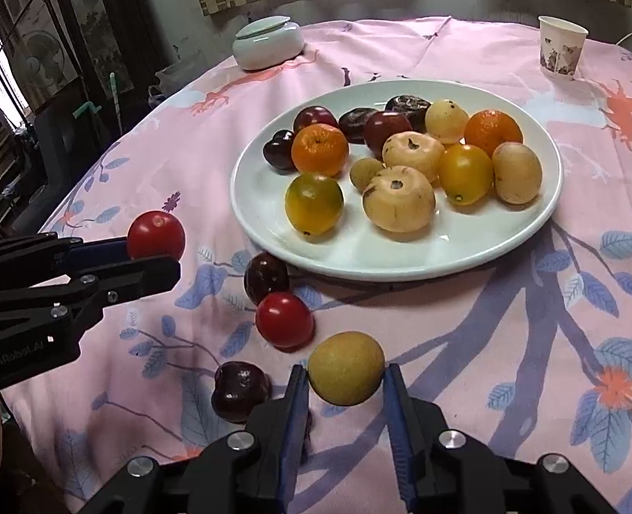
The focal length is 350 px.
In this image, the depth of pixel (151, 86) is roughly one hundred thirty-one centimetres.
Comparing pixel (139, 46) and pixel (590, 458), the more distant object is pixel (139, 46).
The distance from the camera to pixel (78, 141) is one hundred fifty-seven centimetres.
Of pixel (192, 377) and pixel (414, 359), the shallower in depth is pixel (414, 359).
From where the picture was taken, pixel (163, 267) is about fifteen centimetres away.
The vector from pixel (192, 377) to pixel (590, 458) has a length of twenty-three centimetres.
